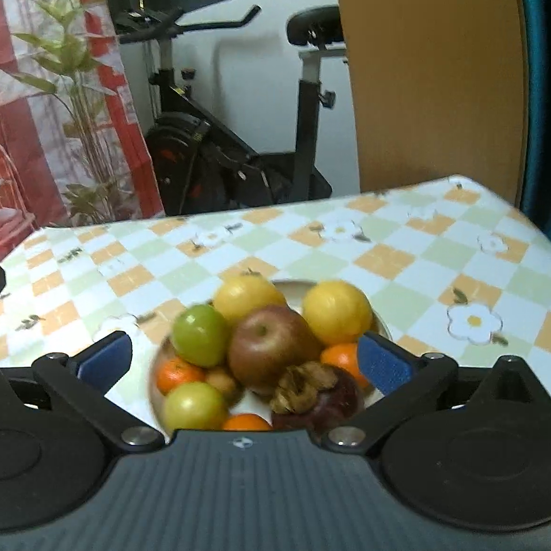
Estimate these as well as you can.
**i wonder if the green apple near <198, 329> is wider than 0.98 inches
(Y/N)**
Y

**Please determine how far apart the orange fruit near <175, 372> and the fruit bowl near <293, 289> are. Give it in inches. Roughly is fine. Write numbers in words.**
six inches

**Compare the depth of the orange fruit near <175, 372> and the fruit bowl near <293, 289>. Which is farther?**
the fruit bowl

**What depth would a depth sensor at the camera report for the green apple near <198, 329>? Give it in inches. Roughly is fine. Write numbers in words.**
ten inches

